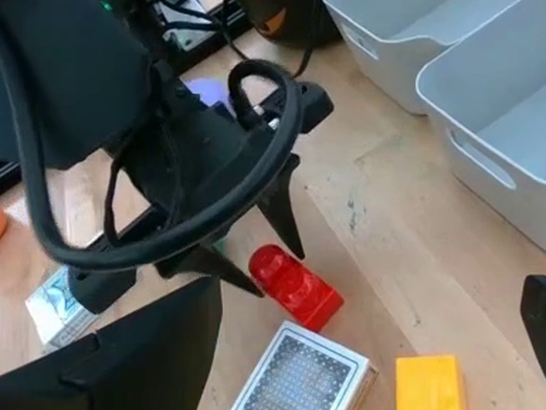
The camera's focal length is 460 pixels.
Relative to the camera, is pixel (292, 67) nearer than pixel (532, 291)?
no
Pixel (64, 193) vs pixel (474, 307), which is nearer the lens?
pixel (474, 307)
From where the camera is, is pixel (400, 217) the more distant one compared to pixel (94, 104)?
yes
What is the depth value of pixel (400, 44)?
12.4 inches
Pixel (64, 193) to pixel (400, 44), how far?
16.7 inches
